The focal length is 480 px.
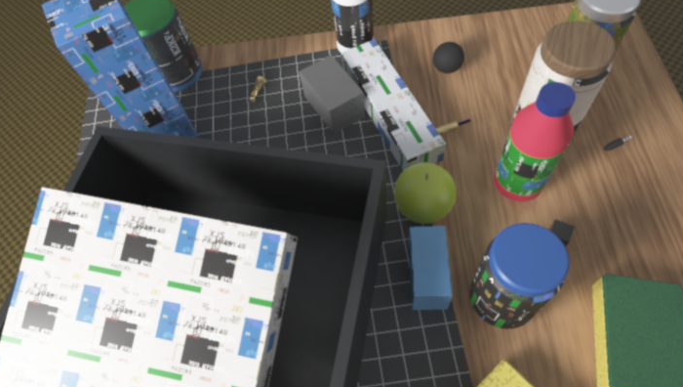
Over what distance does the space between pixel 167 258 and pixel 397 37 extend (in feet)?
1.54

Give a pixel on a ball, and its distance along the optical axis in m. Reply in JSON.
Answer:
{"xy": [448, 57], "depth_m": 0.609}

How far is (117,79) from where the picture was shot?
0.48 metres

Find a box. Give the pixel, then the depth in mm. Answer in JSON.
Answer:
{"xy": [393, 107], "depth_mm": 575}

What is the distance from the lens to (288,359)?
479 millimetres

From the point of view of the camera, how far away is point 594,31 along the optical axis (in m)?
0.47

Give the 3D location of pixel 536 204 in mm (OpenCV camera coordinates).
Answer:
(214, 12, 540)

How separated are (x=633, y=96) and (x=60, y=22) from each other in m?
0.64

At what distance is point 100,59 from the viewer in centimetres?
45.7

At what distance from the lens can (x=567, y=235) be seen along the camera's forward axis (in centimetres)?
50.0

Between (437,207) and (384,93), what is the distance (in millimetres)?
169

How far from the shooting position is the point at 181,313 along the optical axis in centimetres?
34.9

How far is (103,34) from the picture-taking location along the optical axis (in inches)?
17.34

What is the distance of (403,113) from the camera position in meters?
0.57

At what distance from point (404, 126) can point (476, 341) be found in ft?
0.80

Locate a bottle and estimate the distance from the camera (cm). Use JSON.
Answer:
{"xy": [536, 143], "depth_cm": 45.3}

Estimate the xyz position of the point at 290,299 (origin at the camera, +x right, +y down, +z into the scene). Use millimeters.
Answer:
(-54, 111, 508)
